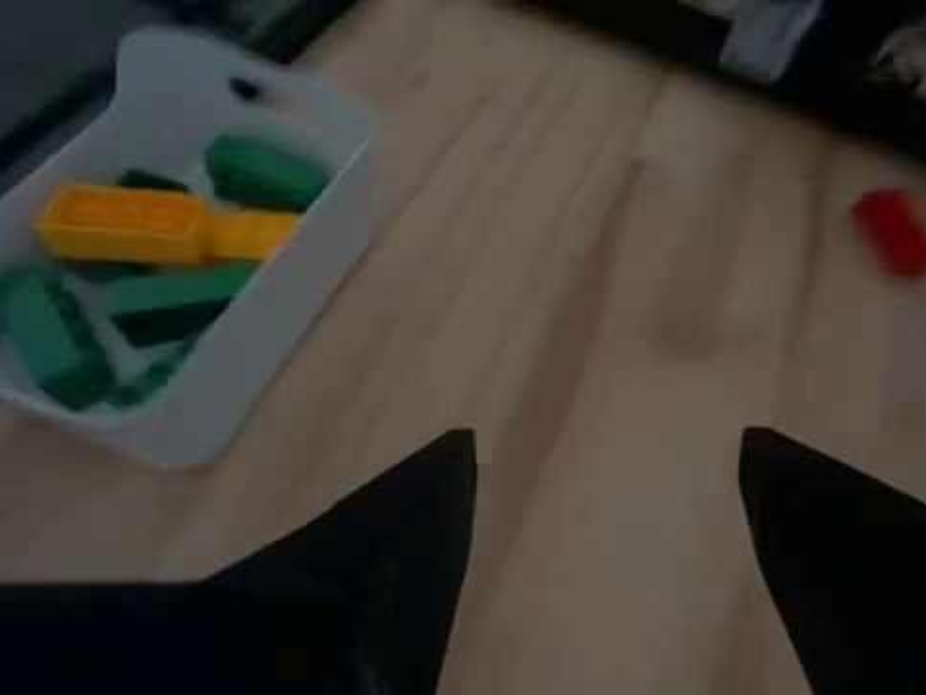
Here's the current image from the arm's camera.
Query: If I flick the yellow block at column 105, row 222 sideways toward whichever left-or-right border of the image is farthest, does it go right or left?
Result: right
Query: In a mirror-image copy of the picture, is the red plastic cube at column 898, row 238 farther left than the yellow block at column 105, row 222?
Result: yes
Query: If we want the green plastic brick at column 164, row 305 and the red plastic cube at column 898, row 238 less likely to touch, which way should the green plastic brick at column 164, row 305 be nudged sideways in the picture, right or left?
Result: left
